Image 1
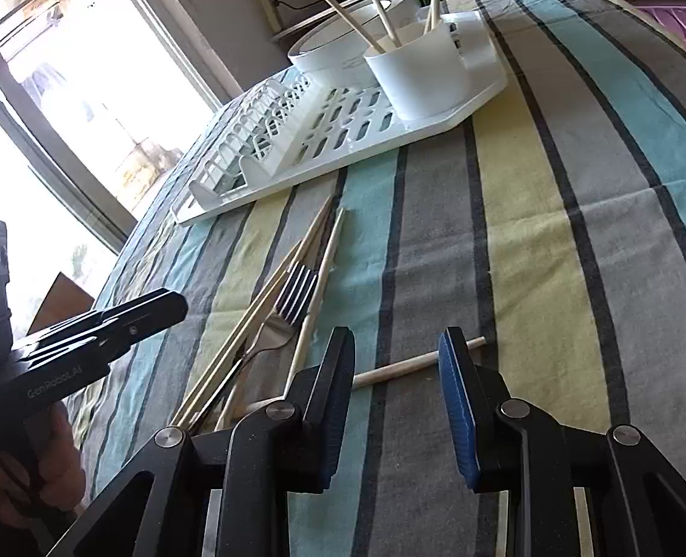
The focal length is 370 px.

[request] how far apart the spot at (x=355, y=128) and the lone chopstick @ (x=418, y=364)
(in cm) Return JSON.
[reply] {"estimate_cm": 23.0}
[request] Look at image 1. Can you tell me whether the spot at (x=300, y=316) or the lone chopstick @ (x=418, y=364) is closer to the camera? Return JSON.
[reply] {"estimate": "lone chopstick @ (x=418, y=364)"}
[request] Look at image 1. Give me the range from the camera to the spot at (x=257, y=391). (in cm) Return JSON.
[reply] {"estimate_cm": 20.4}
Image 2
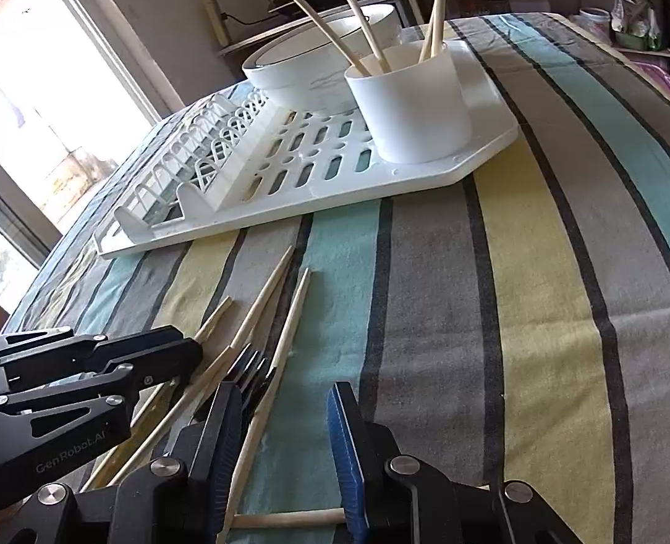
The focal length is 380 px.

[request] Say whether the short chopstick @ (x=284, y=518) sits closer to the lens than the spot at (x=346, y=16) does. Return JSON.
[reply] {"estimate": true}
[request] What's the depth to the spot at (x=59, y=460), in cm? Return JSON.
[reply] {"estimate_cm": 9.6}
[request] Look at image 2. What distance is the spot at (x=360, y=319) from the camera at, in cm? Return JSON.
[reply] {"estimate_cm": 17.6}
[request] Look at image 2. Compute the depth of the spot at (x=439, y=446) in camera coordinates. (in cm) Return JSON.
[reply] {"estimate_cm": 12.5}
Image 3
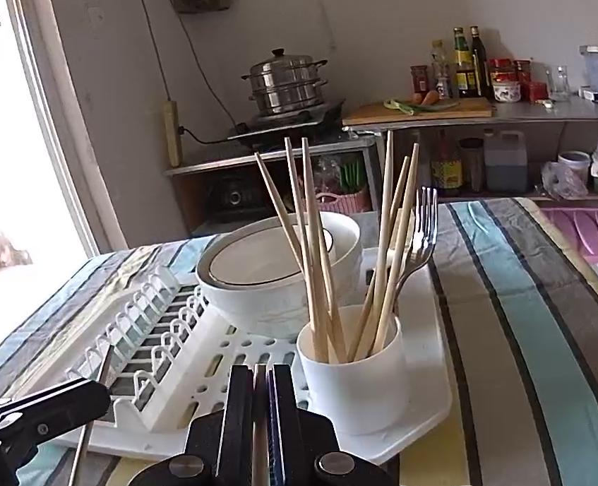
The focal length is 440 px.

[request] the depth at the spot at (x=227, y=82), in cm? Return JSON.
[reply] {"estimate_cm": 174.5}
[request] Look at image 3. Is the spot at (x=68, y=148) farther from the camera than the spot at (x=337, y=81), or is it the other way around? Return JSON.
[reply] {"estimate": "spot at (x=337, y=81)"}
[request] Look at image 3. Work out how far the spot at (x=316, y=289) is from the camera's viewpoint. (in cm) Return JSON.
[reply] {"estimate_cm": 29.3}
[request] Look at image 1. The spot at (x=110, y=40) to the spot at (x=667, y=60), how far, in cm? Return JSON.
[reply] {"estimate_cm": 261.6}
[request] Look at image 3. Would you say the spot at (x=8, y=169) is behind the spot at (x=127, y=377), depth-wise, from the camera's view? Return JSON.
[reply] {"estimate": true}
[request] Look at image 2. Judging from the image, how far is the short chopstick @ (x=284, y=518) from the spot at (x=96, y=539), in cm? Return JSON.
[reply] {"estimate_cm": 8.0}
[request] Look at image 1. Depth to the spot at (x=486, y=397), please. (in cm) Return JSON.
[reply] {"estimate_cm": 8.5}
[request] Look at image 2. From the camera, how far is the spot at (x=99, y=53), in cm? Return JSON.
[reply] {"estimate_cm": 96.2}
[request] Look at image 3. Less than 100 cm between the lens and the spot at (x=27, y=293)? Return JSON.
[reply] {"estimate": false}
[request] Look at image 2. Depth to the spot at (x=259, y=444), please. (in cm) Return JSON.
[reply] {"estimate_cm": 14.7}
